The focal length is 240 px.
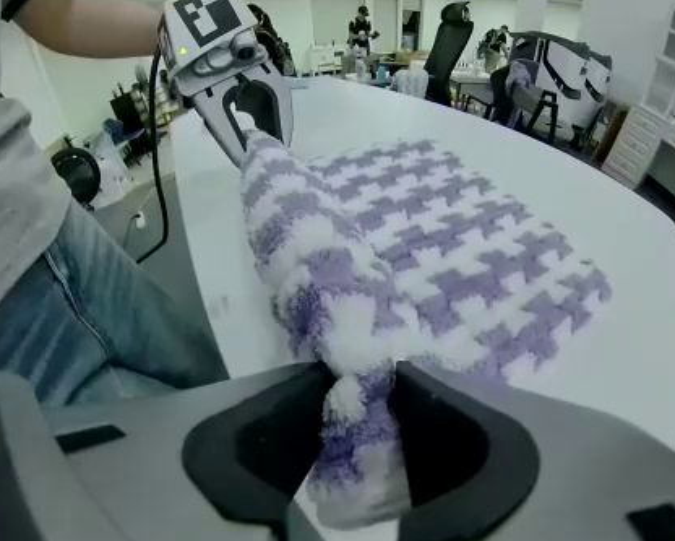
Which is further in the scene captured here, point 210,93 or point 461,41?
point 461,41

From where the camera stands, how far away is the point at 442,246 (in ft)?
0.734

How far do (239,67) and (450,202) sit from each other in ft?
0.921

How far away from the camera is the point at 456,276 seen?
200 millimetres

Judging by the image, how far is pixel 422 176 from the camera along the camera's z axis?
302mm

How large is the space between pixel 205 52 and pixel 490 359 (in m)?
0.367

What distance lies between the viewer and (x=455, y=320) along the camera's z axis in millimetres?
177

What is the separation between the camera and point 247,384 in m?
0.084

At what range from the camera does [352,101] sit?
1.861 ft

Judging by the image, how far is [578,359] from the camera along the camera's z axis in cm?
13.8

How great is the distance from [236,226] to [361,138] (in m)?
0.268

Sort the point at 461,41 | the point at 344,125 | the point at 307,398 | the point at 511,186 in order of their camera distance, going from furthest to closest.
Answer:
the point at 461,41 > the point at 344,125 > the point at 511,186 > the point at 307,398

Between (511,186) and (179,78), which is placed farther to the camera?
(511,186)

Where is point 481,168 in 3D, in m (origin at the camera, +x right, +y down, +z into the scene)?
(0.209, -0.147, 0.306)

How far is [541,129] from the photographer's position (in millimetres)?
1548

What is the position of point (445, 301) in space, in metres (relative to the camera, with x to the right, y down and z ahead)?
(0.086, 0.026, 0.188)

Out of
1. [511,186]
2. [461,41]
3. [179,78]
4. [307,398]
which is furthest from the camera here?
[461,41]

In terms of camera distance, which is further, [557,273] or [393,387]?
[557,273]

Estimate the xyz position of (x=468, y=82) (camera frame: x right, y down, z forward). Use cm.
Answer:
(169.2, -246.0, 243.2)

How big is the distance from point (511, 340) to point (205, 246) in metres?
0.313

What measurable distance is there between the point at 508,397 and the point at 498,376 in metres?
0.102

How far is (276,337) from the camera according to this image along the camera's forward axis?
0.189 metres

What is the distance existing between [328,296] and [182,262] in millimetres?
1928
